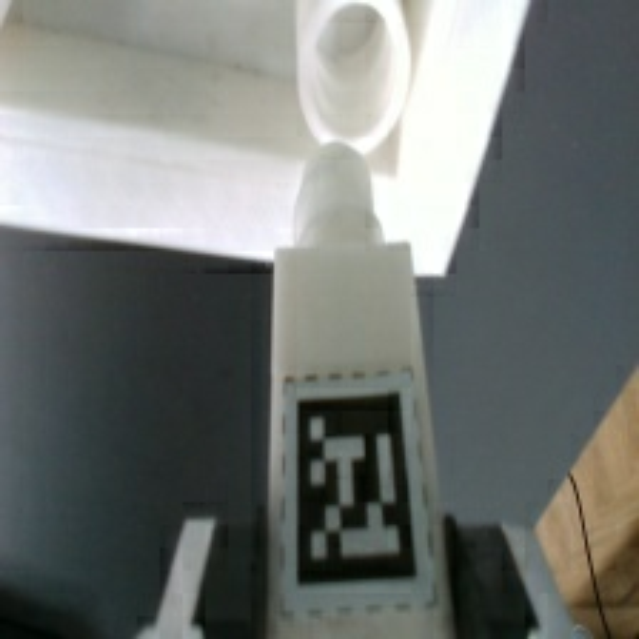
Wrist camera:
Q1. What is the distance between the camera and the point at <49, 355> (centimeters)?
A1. 22.0cm

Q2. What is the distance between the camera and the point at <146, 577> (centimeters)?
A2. 32.8cm

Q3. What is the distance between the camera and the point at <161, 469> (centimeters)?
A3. 26.9cm

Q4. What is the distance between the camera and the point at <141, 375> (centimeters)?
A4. 23.1cm

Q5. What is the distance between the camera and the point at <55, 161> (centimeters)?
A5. 14.0cm

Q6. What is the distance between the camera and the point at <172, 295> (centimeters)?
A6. 20.9cm

